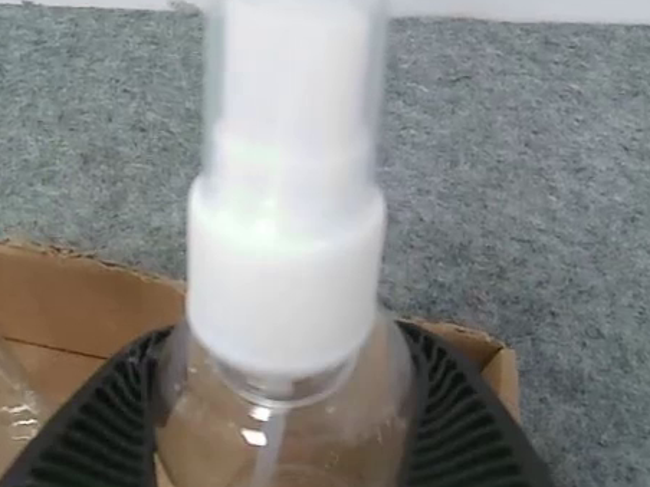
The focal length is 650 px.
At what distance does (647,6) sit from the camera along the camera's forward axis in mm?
303

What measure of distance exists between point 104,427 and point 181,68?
20.2 centimetres

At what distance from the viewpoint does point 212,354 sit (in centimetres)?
10.1

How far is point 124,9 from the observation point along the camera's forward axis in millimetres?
293

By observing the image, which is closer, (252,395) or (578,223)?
(252,395)

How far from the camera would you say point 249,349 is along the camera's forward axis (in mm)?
96

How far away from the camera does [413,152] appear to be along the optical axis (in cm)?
24.3

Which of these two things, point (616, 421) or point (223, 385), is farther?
point (616, 421)

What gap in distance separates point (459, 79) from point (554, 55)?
4.5 centimetres

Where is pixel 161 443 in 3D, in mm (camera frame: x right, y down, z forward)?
(-26, 32, 106)

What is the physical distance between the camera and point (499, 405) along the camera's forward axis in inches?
4.00

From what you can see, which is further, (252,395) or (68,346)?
(68,346)

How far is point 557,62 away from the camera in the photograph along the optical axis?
0.887ft

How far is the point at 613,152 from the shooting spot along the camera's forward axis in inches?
9.63

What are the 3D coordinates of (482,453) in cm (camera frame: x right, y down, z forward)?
(2.2, 2.9, 9.3)

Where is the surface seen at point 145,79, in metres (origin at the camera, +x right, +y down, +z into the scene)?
(-0.074, -0.068, 0.265)

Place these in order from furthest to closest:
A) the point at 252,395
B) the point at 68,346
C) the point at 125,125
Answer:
the point at 125,125 → the point at 68,346 → the point at 252,395

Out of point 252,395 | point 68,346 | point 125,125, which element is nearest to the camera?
point 252,395

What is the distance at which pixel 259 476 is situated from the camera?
0.107m

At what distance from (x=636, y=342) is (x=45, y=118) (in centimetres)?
22.8

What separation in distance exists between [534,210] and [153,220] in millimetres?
135

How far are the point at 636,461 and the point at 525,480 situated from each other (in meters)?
0.120

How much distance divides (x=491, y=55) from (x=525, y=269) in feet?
0.334
